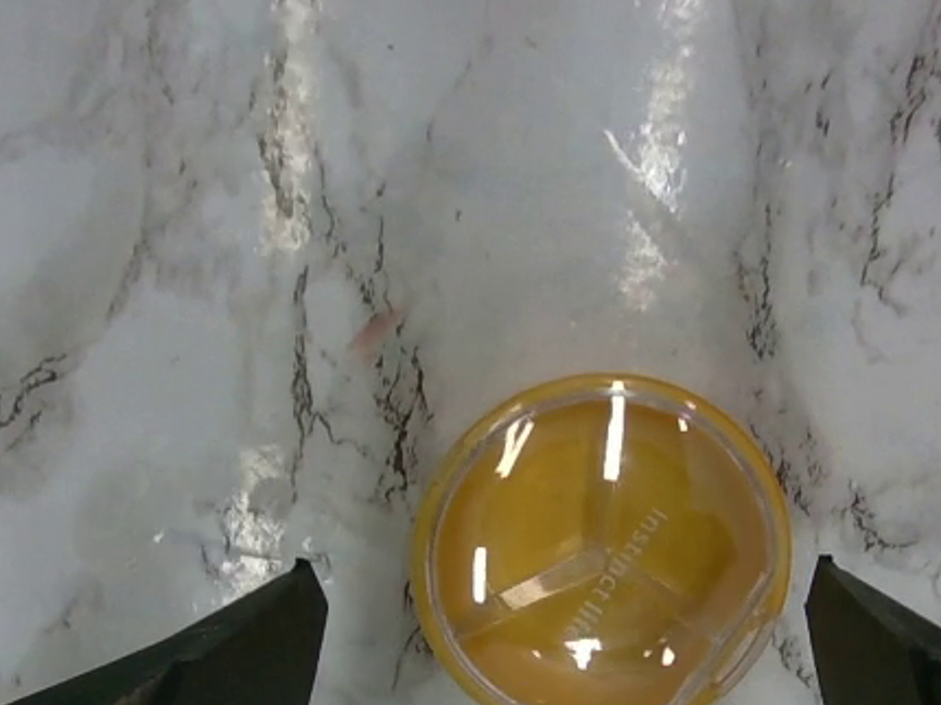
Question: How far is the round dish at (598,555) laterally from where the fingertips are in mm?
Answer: Estimate: 7 mm right.

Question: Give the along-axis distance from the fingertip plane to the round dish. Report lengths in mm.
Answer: 22 mm or so.

